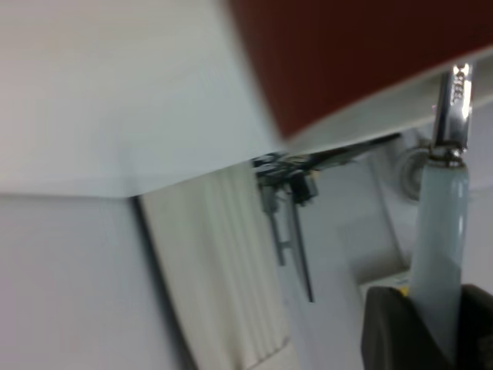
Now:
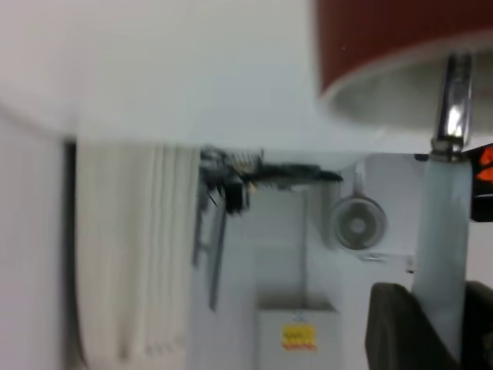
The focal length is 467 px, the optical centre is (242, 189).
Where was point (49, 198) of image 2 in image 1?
[132, 252]
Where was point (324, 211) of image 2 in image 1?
[394, 170]
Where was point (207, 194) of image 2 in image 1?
[273, 195]
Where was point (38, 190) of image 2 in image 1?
[120, 248]
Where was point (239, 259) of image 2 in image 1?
[324, 242]
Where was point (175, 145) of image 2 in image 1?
[225, 167]
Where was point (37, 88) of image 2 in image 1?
[88, 169]
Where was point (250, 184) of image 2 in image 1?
[311, 171]
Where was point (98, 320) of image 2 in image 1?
[210, 345]
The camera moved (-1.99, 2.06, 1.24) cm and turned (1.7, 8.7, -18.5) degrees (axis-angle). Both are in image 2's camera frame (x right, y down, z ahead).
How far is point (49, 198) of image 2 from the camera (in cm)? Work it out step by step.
Match in image 1: (132, 252)
Lens distortion: small
With the camera's turn undone = (132, 252) rotated by (-1.7, -8.7, 18.5) degrees = (37, 217)
Shift in y = 217 - 198 = 19 px
Pixels from centre = 217 - 189 = 28 px
Depth = (focal length * move down - pixels from centre * move ahead) / shift = (467 * 2.06 - 28 * 1.24) / 19 = (962.02 - 34.72) / 19 = 927.3 / 19 = 48.8 cm
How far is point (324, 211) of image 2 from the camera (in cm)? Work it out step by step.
Match in image 1: (394, 170)
Lens distortion: small
With the camera's turn undone = (394, 170) rotated by (-1.7, -8.7, 18.5) degrees = (316, 220)
Shift in y = 220 - 211 = 9 px, too small to triangulate
Depth ≈ 104.8 cm
